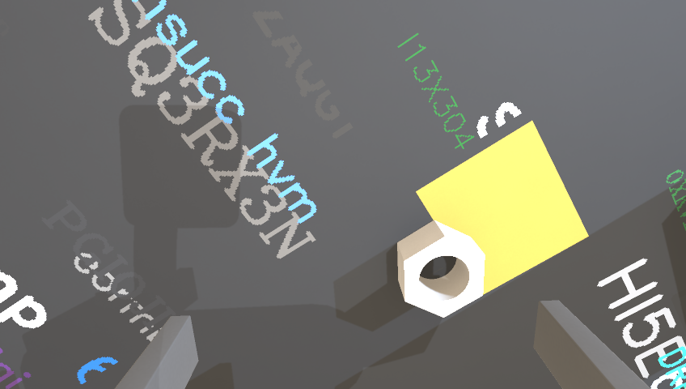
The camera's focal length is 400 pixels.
Q: what's the real distance pixel (65,211) to the nut @ (448,285)
A: roughly 162 millimeters
Q: Compute the depth of the nut @ (448,285) in camera coordinates.
A: I'd estimate 173 millimeters.
Q: How far do you reckon pixel (0,262) is from pixel (141,228)?
A: That's roughly 63 millimeters.
Q: How far from pixel (403,5) is pixel (260,200)?
A: About 92 millimeters apart.
Q: What's the camera's distance to pixel (340,293)?
A: I'd say 181 millimeters.
Q: Please identify which of pixel (403,5) and pixel (0,262) is nearest the camera.
A: Pixel (403,5) is closest.
Q: what depth is pixel (256,121) at
A: The camera is 156 millimeters from pixel (256,121).
